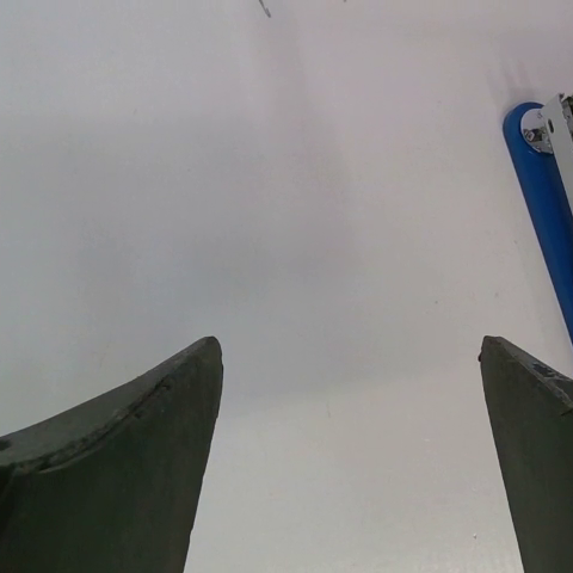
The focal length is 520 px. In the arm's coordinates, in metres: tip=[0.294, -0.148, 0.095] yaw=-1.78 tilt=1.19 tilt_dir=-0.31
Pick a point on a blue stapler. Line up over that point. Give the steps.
Blue stapler: at (549, 134)
Going straight down, the gripper lands at: (304, 383)
Gap right in the picture ≈ 0.123 m
Gap up in the picture ≈ 0.132 m
Picture right, in the arm's axes = (cos(yaw), sin(yaw)) = (cos(-1.78), sin(-1.78)) = (-0.208, -0.978)
Picture up, in the arm's axes = (-sin(yaw), cos(yaw)) = (0.978, -0.208)
Move = gap right * picture right + gap up * picture up = 0.123 * (-0.208, -0.978) + 0.132 * (0.978, -0.208) = (0.104, -0.148) m
Target = tip + move = (0.294, -0.148) + (0.104, -0.148) = (0.398, -0.296) m
Length of the move = sqrt(0.104^2 + (-0.148)^2) = 0.181 m
Lined up before moving (within 0.02 m)? 0.181 >= 0.02, so no
